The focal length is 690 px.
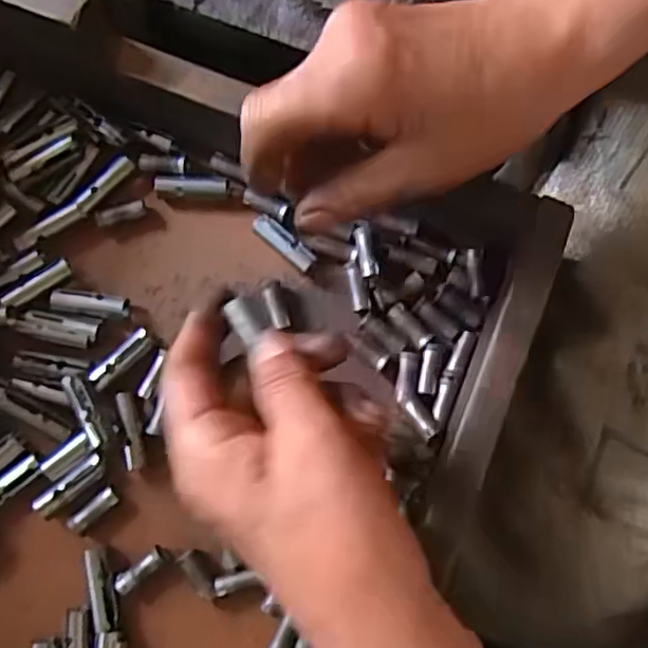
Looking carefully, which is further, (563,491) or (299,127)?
(563,491)

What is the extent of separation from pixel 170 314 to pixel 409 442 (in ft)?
0.44

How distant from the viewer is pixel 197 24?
35.6 centimetres

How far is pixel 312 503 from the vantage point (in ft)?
0.69

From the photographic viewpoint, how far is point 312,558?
8.11 inches

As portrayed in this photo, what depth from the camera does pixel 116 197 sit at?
0.36 m

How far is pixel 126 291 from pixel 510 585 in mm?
234

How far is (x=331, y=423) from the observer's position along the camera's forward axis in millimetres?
221

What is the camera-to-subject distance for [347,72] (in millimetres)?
230

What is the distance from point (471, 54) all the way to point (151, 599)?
267mm

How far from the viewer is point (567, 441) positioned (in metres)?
0.33

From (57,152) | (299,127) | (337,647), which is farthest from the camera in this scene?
(57,152)

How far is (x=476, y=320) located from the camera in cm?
33.7

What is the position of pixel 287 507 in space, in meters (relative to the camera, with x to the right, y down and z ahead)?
(-0.011, 0.056, 0.212)

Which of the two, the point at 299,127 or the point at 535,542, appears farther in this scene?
the point at 535,542

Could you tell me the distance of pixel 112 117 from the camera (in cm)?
35.7

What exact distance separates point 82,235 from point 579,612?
0.30 m

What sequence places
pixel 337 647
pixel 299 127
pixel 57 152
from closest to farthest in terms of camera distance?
pixel 337 647 → pixel 299 127 → pixel 57 152

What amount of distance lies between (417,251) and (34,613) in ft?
0.83

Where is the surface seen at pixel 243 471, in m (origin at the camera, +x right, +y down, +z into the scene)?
(-0.026, 0.048, 0.223)

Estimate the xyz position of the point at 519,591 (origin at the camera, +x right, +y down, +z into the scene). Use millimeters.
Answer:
(88, 120, 307)

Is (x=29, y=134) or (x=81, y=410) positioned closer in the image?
(x=81, y=410)

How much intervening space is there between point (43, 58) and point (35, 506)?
21.5 centimetres
